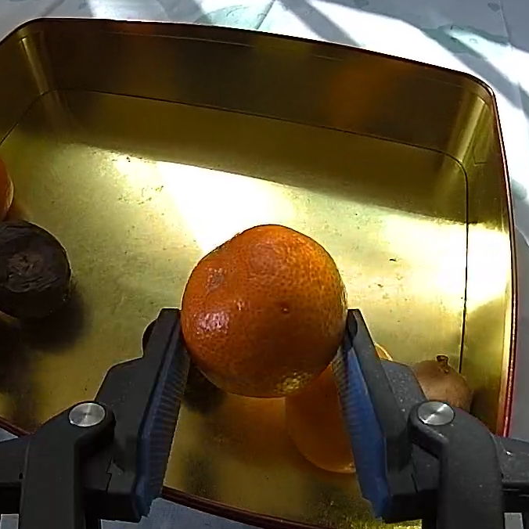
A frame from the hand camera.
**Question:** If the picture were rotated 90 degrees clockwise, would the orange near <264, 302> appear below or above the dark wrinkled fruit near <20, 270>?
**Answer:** below

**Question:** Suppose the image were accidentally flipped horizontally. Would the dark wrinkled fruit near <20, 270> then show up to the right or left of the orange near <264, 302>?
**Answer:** right

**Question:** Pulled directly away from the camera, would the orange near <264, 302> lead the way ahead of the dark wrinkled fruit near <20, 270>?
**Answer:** no

